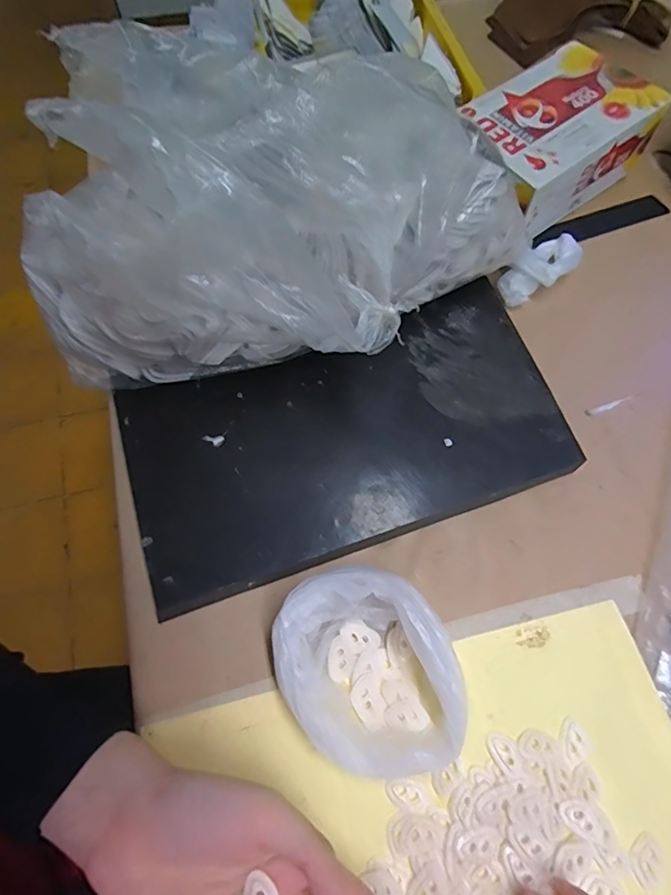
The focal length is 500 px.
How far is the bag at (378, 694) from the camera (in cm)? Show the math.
Opposite edges: (368, 569), (369, 779)
Actual size ≈ 12.4 cm
Size in pixels = √((369 − 368)² + (779 − 569)²) = 210 px
Distance = focal length × actual size ÷ size in pixels = 500 × 12.4 ÷ 210 = 29.5 cm
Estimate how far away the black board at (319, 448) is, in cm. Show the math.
Opposite edges: (134, 509), (541, 372)
Actual size ≈ 30.8 cm
Size in pixels = √((541 − 134)² + (509 − 372)²) = 429 px
Distance = focal length × actual size ÷ size in pixels = 500 × 30.8 ÷ 429 = 35.9 cm
